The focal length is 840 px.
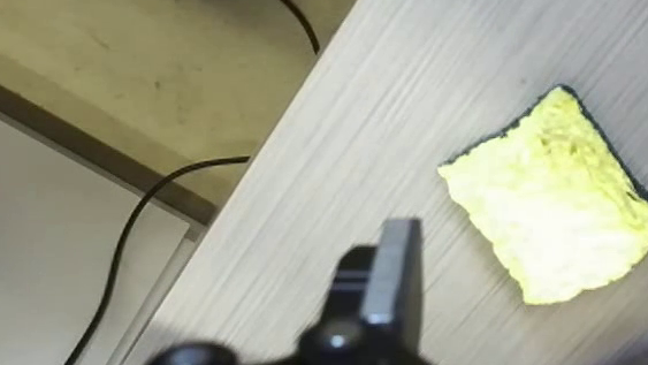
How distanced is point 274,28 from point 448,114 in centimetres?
101.1

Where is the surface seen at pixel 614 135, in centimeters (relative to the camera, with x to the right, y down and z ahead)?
(9.8, -1.6, 27.6)

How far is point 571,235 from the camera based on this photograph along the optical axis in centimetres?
27.5

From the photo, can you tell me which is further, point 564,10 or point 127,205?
point 127,205

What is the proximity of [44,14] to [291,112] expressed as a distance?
3.689ft

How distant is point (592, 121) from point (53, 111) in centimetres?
123.2

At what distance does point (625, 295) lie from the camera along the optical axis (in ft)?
1.001

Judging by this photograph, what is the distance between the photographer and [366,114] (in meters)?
0.288

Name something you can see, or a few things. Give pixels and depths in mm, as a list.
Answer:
- yellow-green sponge (556, 202): 271 mm

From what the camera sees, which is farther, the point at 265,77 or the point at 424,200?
the point at 265,77

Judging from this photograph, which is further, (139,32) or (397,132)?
(139,32)

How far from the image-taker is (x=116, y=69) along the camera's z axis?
4.413 ft

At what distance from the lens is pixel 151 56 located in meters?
1.324

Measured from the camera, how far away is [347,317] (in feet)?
0.407

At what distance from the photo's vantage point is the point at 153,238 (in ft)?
4.148

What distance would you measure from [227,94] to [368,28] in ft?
3.522

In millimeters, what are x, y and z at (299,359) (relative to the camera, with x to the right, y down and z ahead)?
(-3, 24, 117)

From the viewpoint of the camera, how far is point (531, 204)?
0.276 meters
